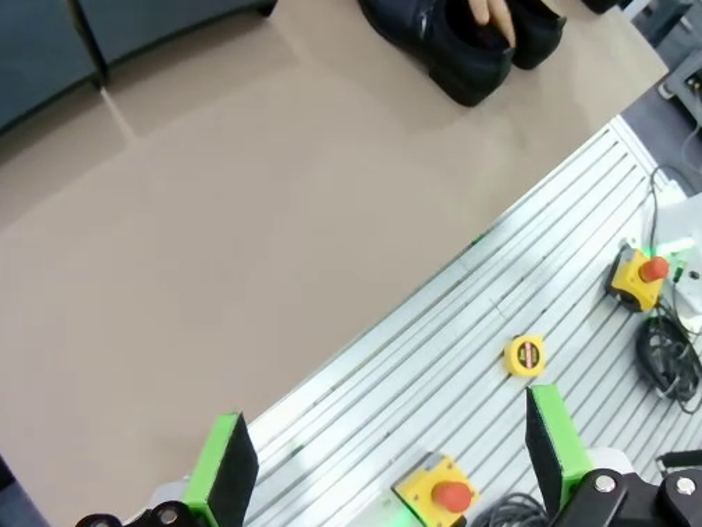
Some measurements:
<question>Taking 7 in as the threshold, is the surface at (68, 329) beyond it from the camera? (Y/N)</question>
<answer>Y</answer>
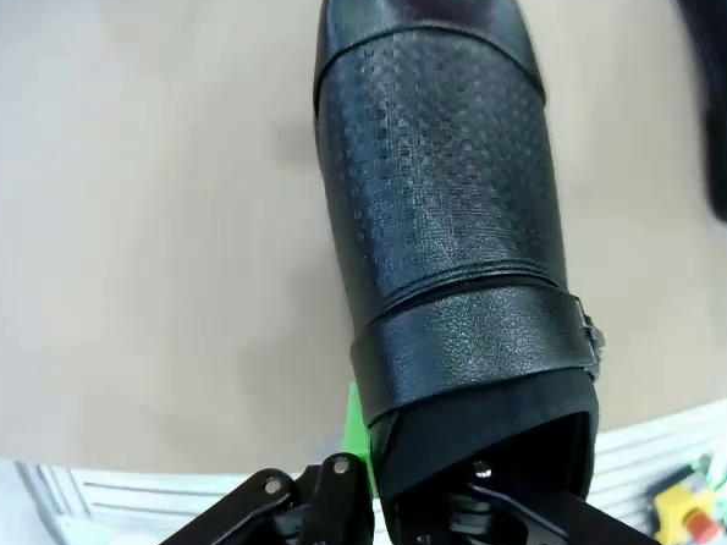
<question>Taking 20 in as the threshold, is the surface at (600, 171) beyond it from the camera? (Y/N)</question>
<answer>N</answer>
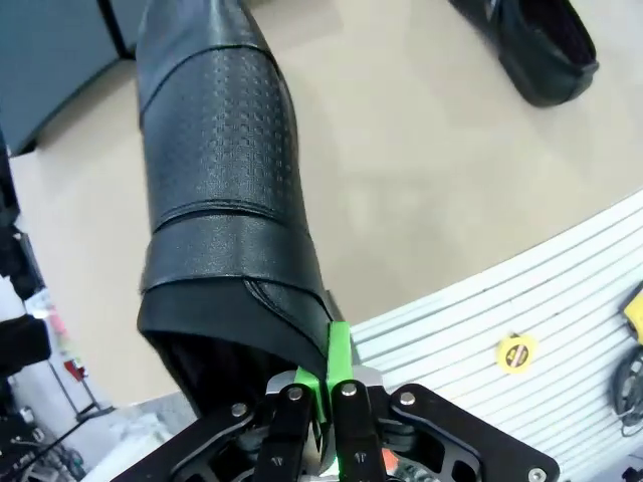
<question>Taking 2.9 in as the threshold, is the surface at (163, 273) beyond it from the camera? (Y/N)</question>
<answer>Y</answer>
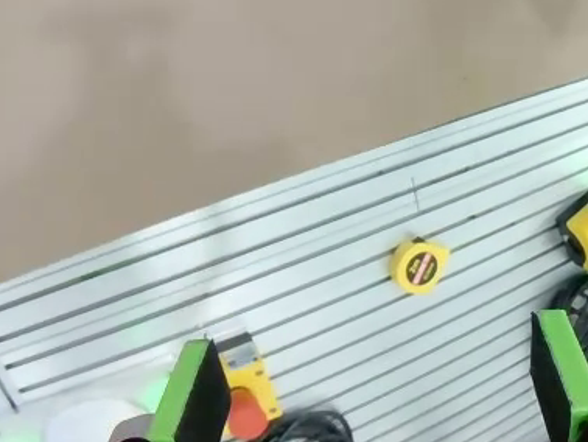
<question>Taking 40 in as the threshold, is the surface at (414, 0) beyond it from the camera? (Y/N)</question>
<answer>N</answer>
